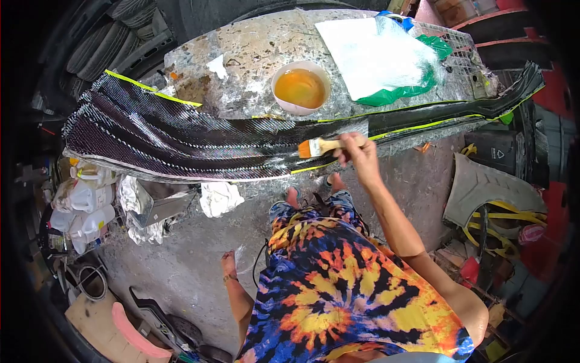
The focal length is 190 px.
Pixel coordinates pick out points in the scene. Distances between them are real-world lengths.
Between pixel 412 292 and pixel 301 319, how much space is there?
167 mm

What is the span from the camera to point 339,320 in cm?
19.2

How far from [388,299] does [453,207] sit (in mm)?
2124

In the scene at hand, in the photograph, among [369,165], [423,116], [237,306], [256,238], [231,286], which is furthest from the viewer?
[256,238]

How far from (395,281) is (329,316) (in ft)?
0.380

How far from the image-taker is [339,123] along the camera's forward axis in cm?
45.6

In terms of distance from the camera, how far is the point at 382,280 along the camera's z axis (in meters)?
0.240

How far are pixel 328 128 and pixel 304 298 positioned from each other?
1.290ft

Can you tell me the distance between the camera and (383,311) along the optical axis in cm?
18.5

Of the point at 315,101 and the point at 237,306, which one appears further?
the point at 315,101

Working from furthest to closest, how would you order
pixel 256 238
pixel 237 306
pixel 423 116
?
pixel 256 238 → pixel 423 116 → pixel 237 306

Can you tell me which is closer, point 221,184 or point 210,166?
point 210,166

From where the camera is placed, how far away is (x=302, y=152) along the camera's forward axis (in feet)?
1.397

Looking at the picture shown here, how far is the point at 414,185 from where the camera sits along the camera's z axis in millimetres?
1595

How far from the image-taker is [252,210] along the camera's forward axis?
4.605ft

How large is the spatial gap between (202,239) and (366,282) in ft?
5.115

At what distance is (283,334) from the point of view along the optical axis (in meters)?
0.196

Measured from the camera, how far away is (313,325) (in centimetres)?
19.8

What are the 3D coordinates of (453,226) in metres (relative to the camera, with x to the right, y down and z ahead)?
(2.132, 0.632, 1.842)

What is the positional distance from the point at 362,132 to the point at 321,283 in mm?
438

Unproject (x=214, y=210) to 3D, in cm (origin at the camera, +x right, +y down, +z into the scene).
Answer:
(-29.7, 10.7, 60.6)

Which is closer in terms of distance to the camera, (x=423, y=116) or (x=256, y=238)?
(x=423, y=116)

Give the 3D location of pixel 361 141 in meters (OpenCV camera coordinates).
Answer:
(0.132, -0.083, 0.370)
